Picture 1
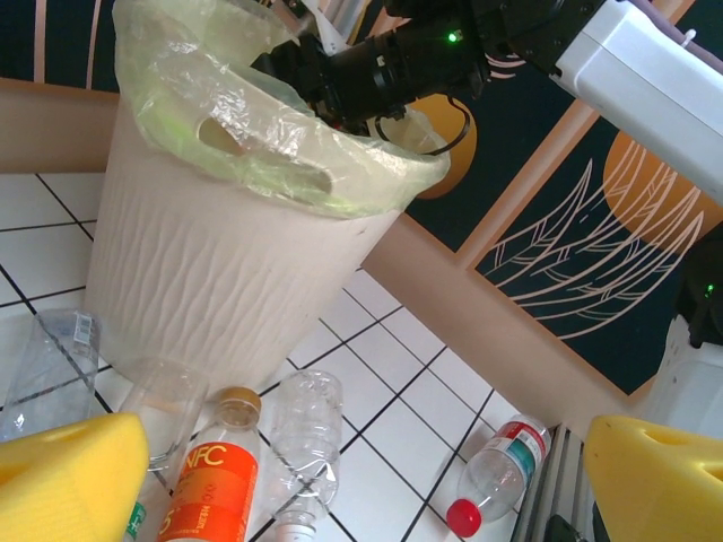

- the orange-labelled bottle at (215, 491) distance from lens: 12.3 in
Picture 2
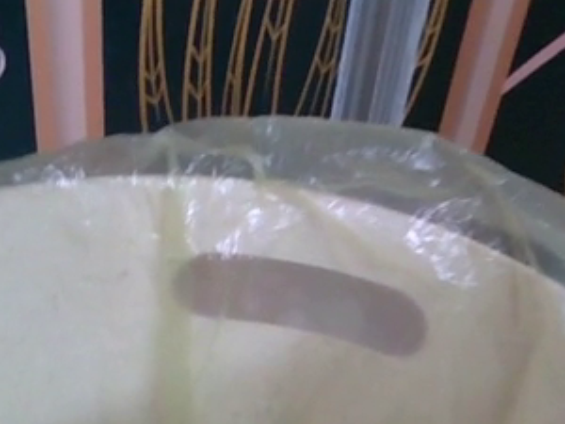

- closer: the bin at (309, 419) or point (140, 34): the bin at (309, 419)
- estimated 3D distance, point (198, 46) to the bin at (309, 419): 11.1 in
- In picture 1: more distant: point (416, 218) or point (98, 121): point (416, 218)
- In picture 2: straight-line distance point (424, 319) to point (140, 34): 10.9 in
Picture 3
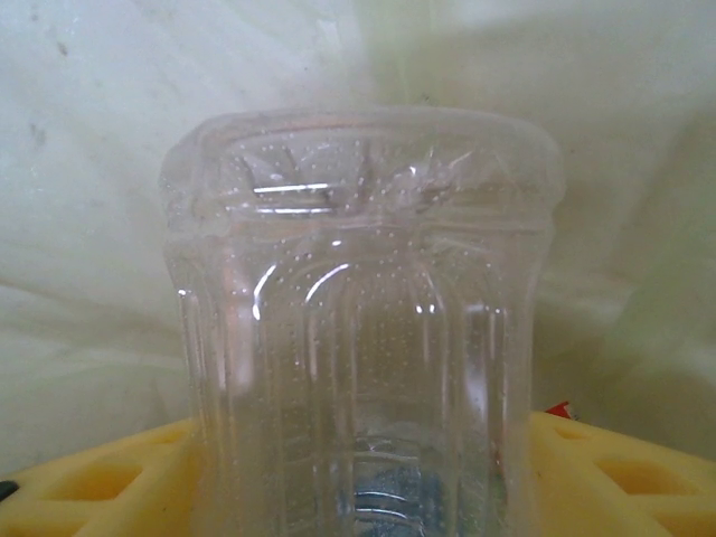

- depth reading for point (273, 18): 3.5 in
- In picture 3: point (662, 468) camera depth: 2.6 in
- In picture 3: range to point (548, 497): 2.9 in
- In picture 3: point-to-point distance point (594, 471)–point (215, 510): 2.7 in
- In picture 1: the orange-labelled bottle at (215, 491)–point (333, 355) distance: 11.1 in
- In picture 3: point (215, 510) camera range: 3.4 in
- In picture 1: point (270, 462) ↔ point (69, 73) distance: 19.5 in
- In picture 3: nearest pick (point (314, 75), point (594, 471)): point (594, 471)
